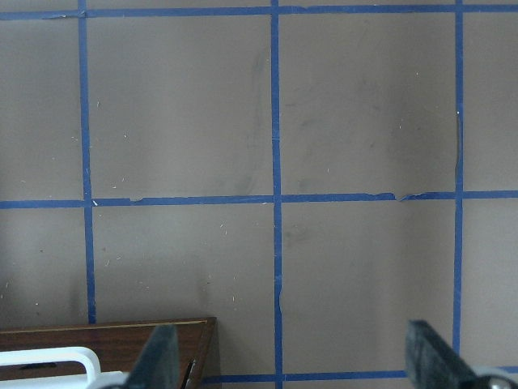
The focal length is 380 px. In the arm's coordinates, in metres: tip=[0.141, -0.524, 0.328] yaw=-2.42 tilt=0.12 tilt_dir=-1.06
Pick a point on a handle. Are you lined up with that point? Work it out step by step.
Handle: pixel (83, 356)
Going straight down, the gripper lands at: (266, 242)
Gap right in the picture ≈ -0.172 m
Gap up in the picture ≈ -0.082 m
Picture right, in the arm's axes = (cos(yaw), sin(yaw)) = (cos(-2.42), sin(-2.42)) = (-0.751, -0.661)
Picture up, in the arm's axes = (-sin(yaw), cos(yaw)) = (0.661, -0.751)
Move = gap right * picture right + gap up * picture up = -0.172 * (-0.751, -0.661) + (-0.082) * (0.661, -0.751) = (0.075, 0.175) m
Goal = tip + move = (0.141, -0.524) + (0.075, 0.175) = (0.216, -0.349) m
Distance to move = sqrt(0.075^2 + 0.175^2) = 0.190 m
Lined up (within 0.02 m)? 0.190 >= 0.02, so no
